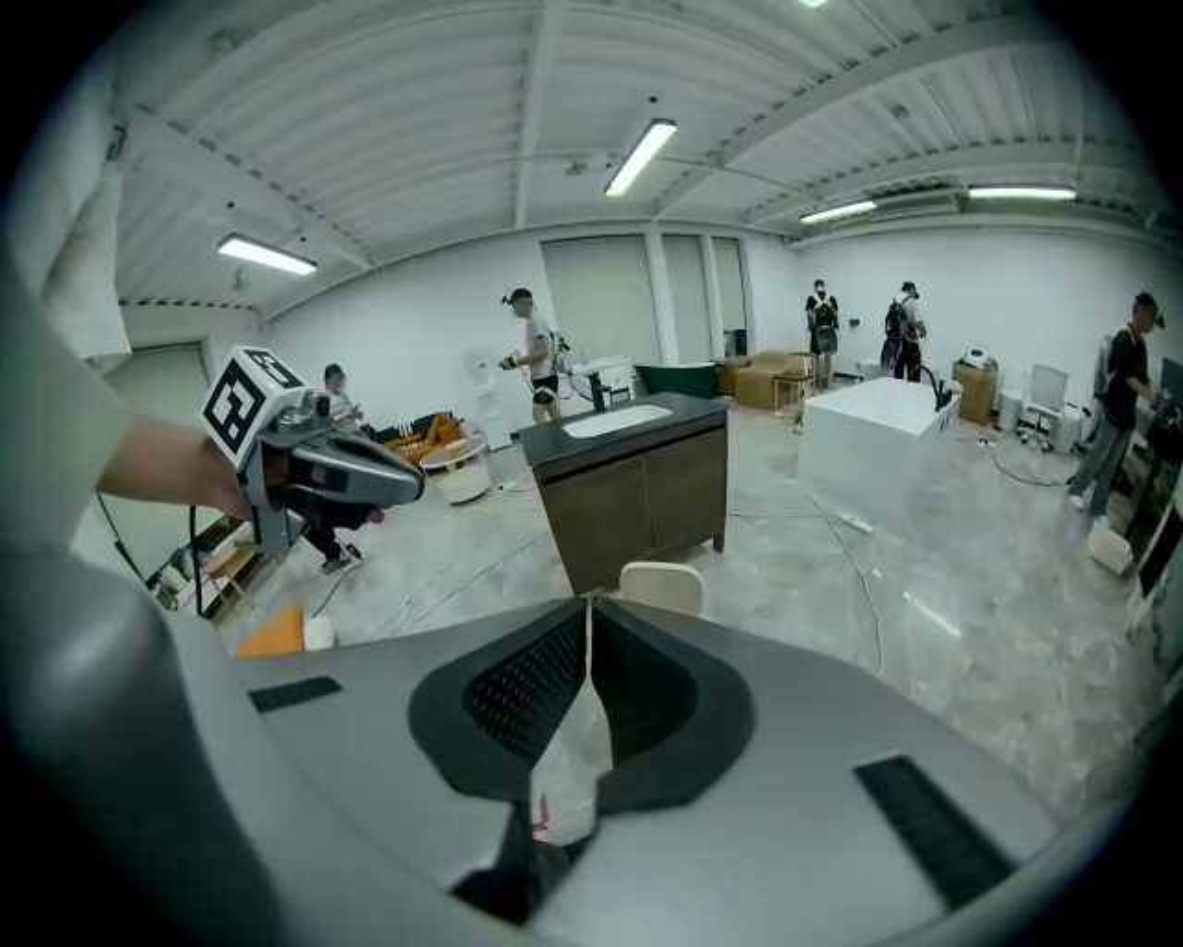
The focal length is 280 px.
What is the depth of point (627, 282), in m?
3.661
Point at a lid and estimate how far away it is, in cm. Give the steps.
Pixel: (662, 589)
Endpoints: (619, 576), (703, 593)
Size in the image = √((703 - 619)² + (593 - 576)²) = 86 px
True size ≈ 18.4 cm
Depth = focal length · true size / size in the image = 280 · 18.4 / 86 = 59.9 cm
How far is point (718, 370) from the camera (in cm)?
381.0
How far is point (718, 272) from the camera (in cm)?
392.2
